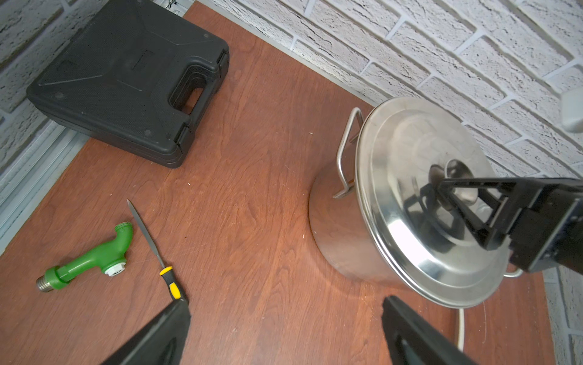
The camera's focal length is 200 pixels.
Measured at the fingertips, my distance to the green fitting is 0.293 m.
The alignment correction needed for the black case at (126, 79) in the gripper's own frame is 0.220 m to the left and 0.086 m up.
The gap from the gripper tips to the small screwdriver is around 0.272 m.
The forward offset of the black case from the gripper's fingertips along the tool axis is 0.250 m.
